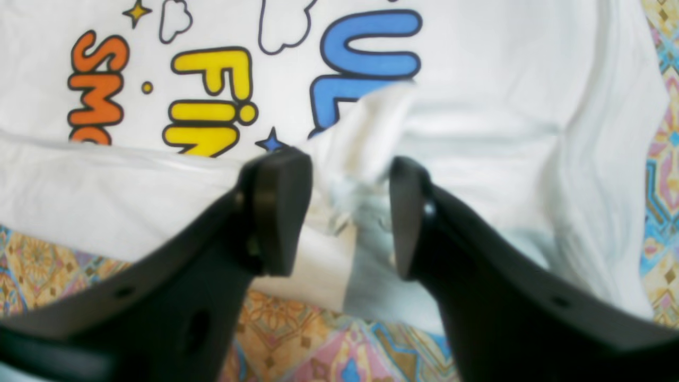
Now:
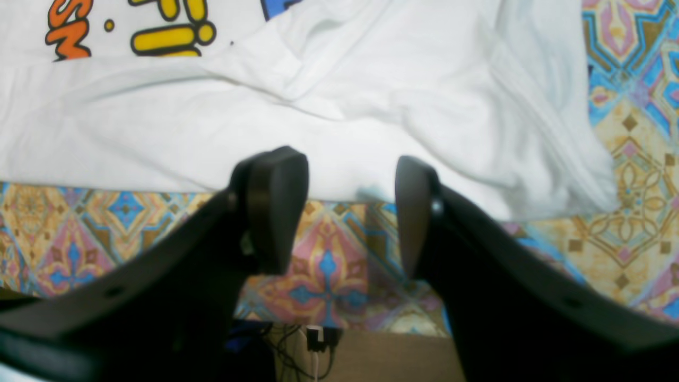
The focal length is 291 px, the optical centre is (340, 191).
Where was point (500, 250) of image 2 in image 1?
on the gripper
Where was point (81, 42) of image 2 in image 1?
[113, 98]
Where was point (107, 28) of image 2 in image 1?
[144, 90]
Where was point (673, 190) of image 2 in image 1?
out of view
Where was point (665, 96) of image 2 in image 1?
out of view
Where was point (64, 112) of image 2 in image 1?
[87, 169]
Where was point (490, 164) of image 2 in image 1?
hidden
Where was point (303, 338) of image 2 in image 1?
hidden
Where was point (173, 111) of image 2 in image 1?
[204, 188]
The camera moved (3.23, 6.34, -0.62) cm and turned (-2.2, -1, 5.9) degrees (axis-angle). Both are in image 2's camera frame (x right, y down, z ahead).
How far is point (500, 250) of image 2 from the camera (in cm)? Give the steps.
Same point in image 1: it moves with the camera, so can't triangulate
Depth by eye ≈ 6.6 cm
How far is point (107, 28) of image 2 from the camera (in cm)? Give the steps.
Same point in image 1: (144, 90)
Lens distortion: small
Corrected for the turn = (144, 90) rotated by (2.2, 1, -5.9) degrees = (139, 99)
Shift in y = 99 − 28 = 71 px
Pixels from centre = 99 − 191 = -92 px
Depth = (focal length × move down − pixels from centre × move ahead) / shift = (291 × 6.34 − (-92) × (-0.62)) / 71 = (1844.94 − 57.04) / 71 = 1787.9 / 71 = 25.2 cm
